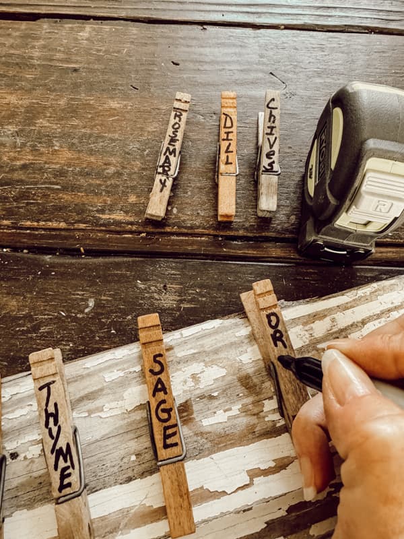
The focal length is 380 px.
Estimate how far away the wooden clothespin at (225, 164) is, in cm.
21.4
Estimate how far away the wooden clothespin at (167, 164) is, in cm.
21.7
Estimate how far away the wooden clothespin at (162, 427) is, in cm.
16.0
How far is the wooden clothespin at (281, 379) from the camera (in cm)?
18.2
